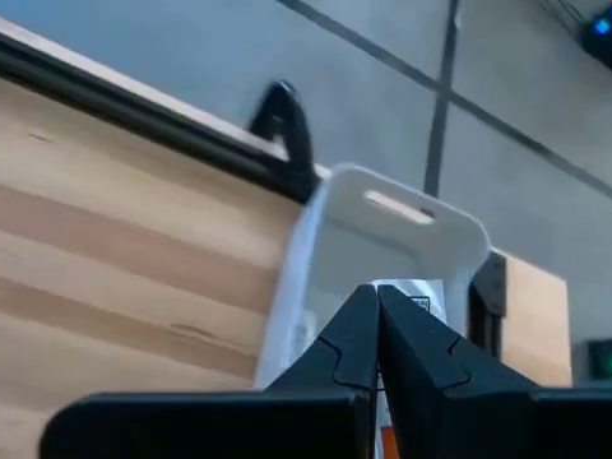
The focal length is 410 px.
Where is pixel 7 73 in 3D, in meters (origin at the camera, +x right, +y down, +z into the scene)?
(-0.198, -0.104, 0.291)

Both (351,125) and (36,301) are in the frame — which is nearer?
(36,301)

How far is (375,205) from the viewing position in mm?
319

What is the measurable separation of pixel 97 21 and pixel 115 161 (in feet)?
4.24

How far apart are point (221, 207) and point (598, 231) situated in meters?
2.17

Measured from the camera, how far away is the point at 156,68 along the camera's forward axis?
1.40 meters

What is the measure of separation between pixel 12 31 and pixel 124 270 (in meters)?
0.18

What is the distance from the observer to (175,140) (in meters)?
0.32

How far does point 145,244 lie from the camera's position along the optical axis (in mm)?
292

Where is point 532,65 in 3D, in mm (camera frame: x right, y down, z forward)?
(1345, -975, 2325)

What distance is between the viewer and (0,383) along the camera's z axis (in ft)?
0.78

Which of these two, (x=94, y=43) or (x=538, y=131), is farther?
(x=538, y=131)

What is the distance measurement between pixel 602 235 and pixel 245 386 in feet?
7.20

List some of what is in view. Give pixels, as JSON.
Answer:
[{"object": "packet", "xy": [380, 439]}]

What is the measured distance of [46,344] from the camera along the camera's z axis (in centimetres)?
25.1

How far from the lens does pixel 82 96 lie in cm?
29.4

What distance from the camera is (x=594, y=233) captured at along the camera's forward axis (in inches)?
73.49

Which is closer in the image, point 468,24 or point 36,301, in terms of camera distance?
point 36,301
